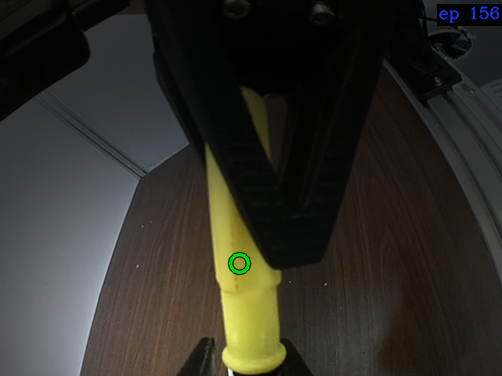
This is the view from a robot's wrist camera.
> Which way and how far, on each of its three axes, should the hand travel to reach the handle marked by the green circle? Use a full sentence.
Reaching the handle marked by the green circle means the fingers travel 0.002 m left, 0.046 m up and 0.008 m back.
